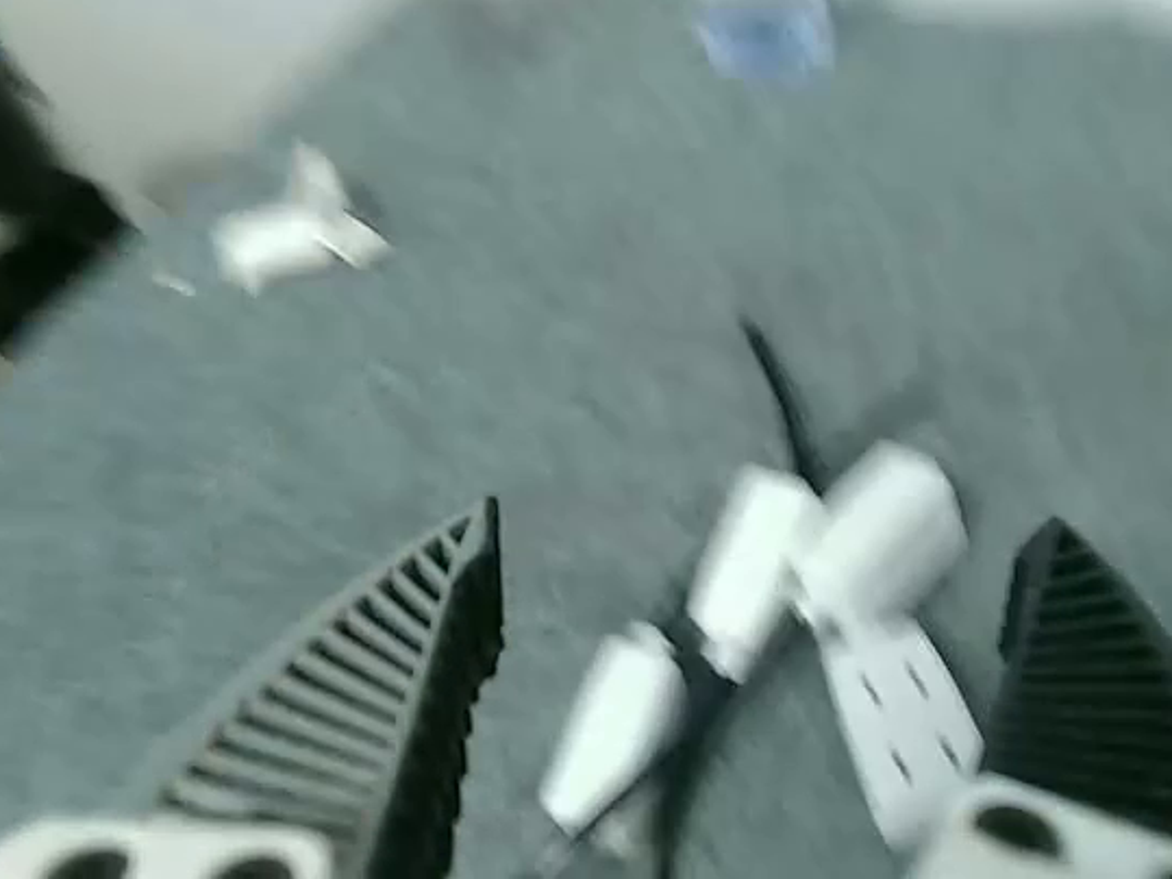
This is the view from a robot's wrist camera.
So how long's the white socket block seen at (892, 536)? Roughly is fine.
=> About 58 millimetres.
How broad is the white socket block seen at (892, 536)? Roughly is fine.
=> It measures about 37 millimetres.
